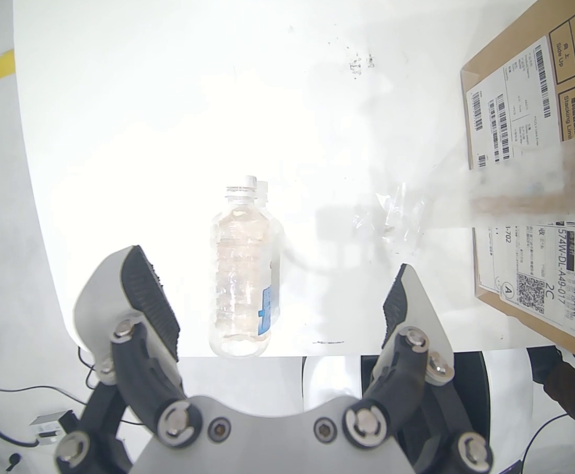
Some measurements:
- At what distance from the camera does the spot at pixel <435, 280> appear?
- about 28.1 centimeters
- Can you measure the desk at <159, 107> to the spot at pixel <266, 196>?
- about 15.5 centimeters
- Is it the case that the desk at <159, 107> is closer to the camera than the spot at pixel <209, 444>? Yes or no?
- no
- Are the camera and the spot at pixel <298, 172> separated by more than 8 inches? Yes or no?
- yes
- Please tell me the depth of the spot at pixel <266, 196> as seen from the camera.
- about 28.1 centimeters
